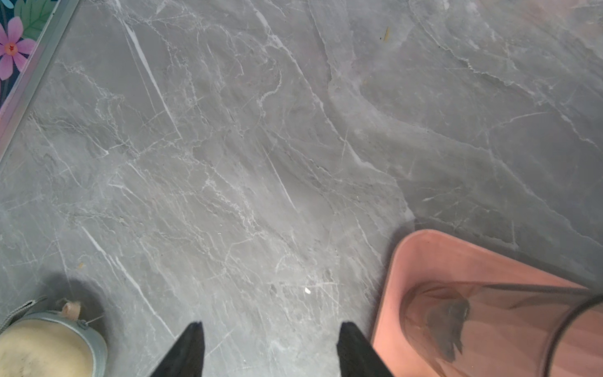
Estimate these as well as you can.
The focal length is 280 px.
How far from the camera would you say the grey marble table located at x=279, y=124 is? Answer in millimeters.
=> roughly 271 mm
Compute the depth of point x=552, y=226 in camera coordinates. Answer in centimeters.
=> roughly 28.9 cm
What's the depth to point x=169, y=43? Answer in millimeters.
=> roughly 271 mm
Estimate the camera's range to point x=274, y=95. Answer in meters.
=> roughly 0.275 m
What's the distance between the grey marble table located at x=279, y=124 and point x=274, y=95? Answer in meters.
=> roughly 0.029 m
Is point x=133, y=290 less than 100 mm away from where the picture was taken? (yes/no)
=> no
